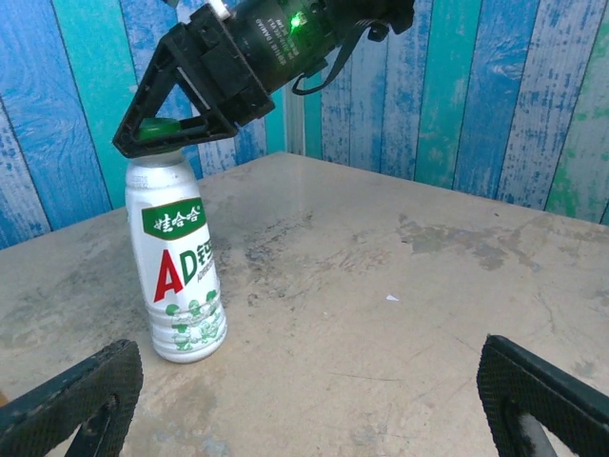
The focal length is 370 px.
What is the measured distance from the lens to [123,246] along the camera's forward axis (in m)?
0.508

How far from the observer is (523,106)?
0.600m

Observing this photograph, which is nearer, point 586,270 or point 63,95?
point 586,270

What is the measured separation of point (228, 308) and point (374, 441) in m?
0.194

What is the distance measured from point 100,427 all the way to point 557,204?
72.6cm

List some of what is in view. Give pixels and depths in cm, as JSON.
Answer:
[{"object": "green cap", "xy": [160, 129], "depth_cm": 24.2}]

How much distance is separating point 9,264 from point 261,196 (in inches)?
14.44

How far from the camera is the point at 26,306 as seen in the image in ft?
1.301

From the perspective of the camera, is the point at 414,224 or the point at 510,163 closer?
the point at 414,224

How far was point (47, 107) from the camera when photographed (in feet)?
1.701

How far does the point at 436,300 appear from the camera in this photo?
39.8 cm

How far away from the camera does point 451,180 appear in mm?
726

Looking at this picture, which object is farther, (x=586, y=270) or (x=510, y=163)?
(x=510, y=163)

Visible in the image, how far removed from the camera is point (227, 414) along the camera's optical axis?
282 millimetres

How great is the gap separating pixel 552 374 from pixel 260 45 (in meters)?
0.216

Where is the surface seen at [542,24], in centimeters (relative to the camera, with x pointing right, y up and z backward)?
(35.2, 30.4, -54.6)

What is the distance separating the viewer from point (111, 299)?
1.328 ft

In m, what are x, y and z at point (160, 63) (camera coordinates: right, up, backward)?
(-0.083, 0.095, -0.211)
